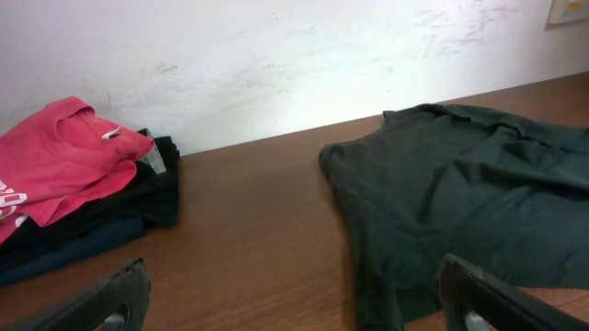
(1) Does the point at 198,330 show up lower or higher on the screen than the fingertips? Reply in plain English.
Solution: The point at 198,330 is lower in the 2D image.
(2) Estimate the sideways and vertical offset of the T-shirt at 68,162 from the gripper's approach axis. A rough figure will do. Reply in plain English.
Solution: Aligning the claw with the T-shirt at 68,162 in the gripper's frame takes 28 cm left and 9 cm down.
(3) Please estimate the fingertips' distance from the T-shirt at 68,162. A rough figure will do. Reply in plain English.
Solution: The fingertips are 40 cm from the T-shirt at 68,162.
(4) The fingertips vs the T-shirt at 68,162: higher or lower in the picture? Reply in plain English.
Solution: In the picture, the fingertips appear lower than the T-shirt at 68,162.
